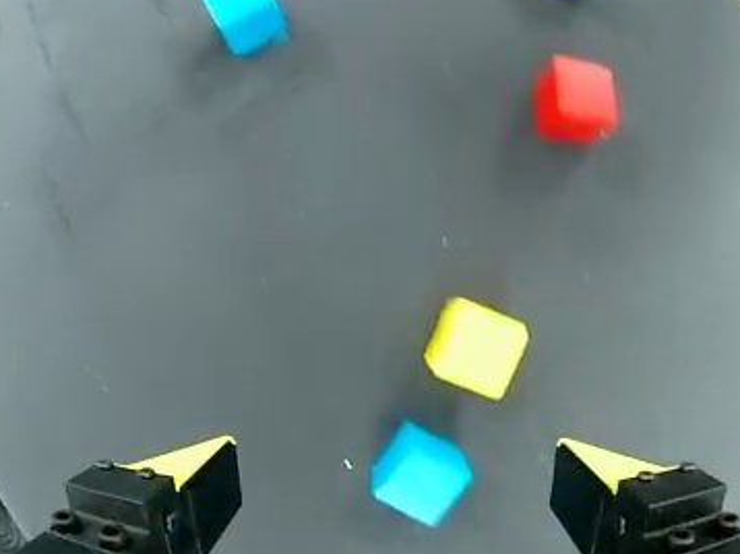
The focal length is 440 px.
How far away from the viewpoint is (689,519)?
5.4 centimetres

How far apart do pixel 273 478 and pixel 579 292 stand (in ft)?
0.57

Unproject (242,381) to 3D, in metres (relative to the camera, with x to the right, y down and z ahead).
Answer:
(-0.060, 0.048, 0.194)

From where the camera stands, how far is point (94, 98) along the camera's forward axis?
205mm

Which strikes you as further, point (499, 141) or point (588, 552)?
point (499, 141)

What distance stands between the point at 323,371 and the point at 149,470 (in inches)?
4.72

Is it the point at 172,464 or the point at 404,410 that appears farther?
the point at 404,410

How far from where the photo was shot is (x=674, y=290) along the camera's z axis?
0.19m

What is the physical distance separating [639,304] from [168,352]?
0.24 metres

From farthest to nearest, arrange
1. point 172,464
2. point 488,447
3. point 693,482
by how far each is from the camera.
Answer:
point 488,447 → point 172,464 → point 693,482

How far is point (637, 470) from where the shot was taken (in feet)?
0.24

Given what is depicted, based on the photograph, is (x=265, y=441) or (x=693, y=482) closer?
(x=693, y=482)

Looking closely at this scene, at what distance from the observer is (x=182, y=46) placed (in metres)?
0.20

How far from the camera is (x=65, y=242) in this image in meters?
0.20

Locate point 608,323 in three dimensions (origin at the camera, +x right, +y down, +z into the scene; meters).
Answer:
(0.117, 0.023, 0.190)

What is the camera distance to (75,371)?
19.7 cm

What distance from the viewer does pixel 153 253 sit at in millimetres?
199

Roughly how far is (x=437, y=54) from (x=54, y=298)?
0.807 ft

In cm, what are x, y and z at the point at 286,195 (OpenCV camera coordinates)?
(-3.9, -3.8, 19.8)

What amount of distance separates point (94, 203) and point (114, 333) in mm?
72

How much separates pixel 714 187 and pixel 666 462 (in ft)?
0.53

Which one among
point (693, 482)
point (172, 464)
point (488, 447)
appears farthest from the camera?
point (488, 447)

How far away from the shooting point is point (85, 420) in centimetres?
19.5
